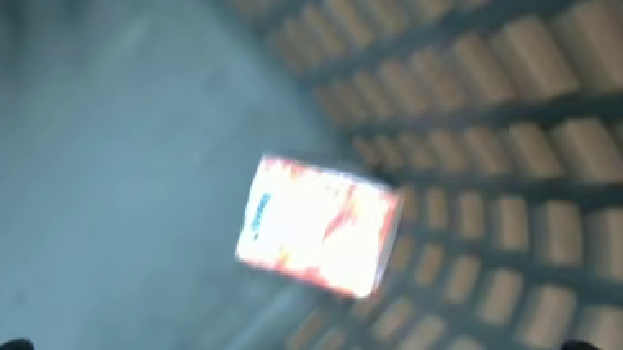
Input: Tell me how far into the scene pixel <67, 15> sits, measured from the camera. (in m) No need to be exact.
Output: 0.27 m
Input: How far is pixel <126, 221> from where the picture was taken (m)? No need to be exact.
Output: 0.29 m
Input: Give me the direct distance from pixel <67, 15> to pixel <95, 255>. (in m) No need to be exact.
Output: 0.13 m
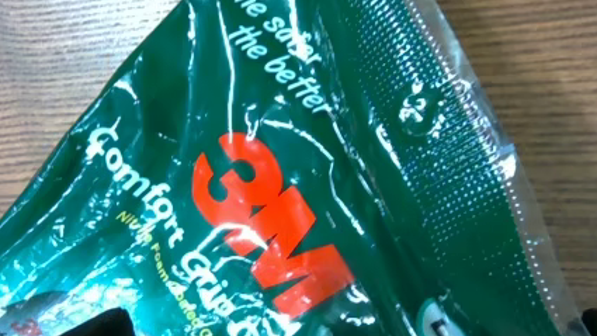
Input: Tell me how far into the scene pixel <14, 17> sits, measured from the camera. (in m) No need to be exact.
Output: 0.17 m
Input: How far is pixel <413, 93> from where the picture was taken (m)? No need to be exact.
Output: 0.11 m
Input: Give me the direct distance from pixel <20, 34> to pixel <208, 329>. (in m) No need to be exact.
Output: 0.12 m
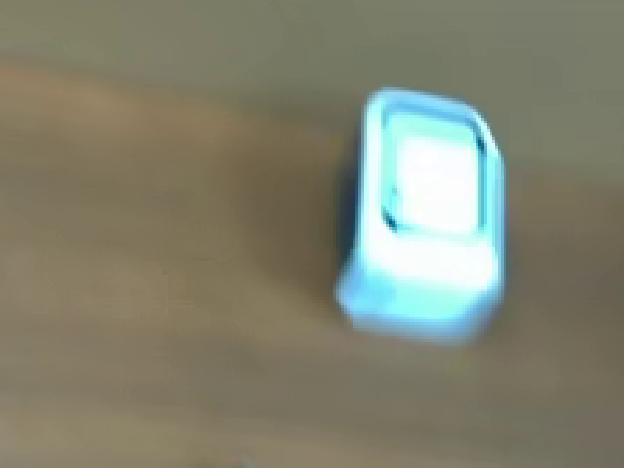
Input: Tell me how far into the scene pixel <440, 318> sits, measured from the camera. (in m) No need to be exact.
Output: 0.58 m
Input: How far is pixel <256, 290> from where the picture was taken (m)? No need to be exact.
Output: 0.57 m
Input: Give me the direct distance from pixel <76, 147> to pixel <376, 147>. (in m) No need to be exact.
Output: 0.19 m
